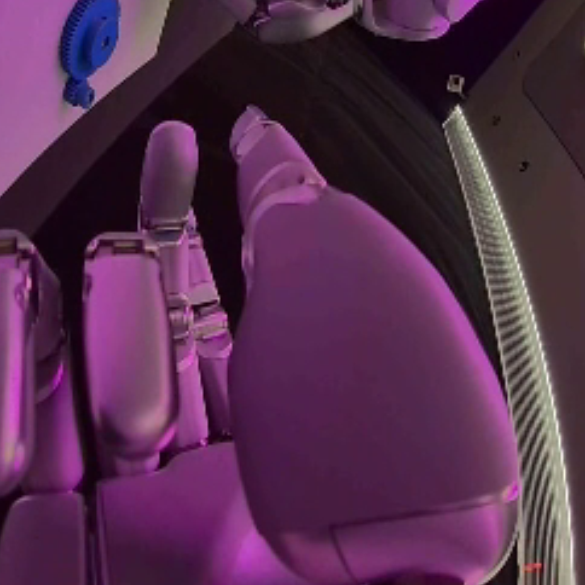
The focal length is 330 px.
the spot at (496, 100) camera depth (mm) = 2151
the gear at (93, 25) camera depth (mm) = 163
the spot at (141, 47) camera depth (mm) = 279
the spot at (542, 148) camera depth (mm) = 1581
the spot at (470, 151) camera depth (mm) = 2191
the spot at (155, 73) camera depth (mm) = 369
